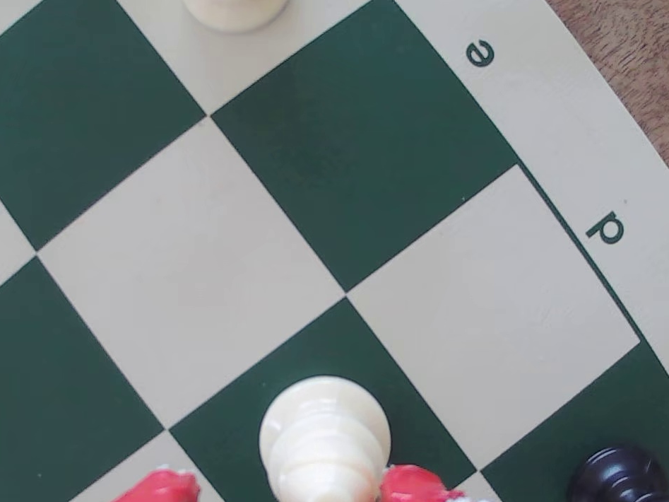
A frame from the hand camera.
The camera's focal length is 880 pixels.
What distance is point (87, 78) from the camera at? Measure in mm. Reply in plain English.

142 mm.

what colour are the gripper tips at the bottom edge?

The gripper tips are red.

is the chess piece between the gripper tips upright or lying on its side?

Upright

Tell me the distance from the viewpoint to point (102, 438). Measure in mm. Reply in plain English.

Roughly 140 mm from the viewpoint.

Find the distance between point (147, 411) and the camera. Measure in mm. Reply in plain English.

It's about 141 mm away.

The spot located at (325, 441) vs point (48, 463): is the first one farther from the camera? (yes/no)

No

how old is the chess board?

The photo doesn't show how old the board is.

